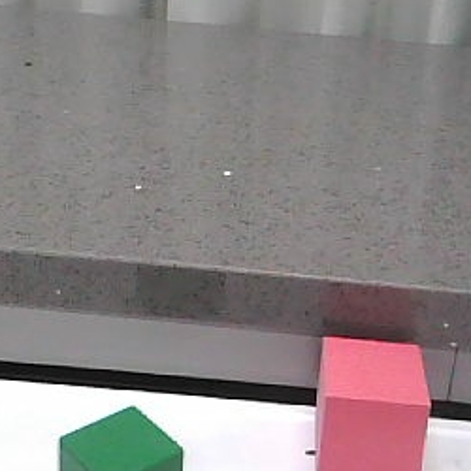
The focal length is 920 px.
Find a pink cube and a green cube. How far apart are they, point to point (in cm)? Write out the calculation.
Pink cube: pixel (375, 404), depth ≈ 51.7 cm
Green cube: pixel (119, 464), depth ≈ 47.0 cm
Difference across the image ≈ 13.7 cm
Depth difference = 51.7 - 47.0 = 4.7 cm
Total distance = √(difference across the image² + depth difference²) = √(13.7² + 4.7²) = 14.5 cm
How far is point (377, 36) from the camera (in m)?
1.185
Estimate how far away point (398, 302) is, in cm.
57.4
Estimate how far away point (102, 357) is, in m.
0.612
